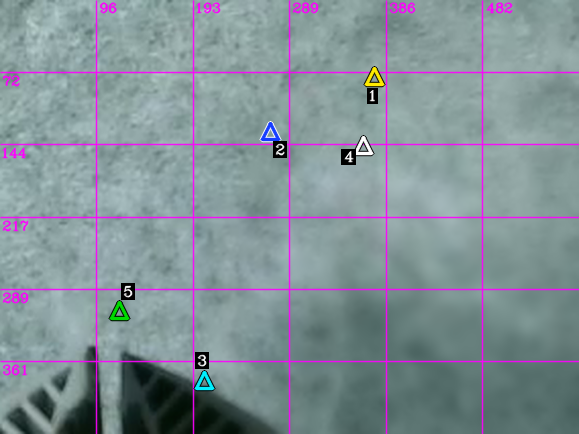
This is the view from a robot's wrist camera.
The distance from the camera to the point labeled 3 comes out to 16.7cm.
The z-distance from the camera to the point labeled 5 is 17.6cm.
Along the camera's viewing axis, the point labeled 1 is 17.8cm out.
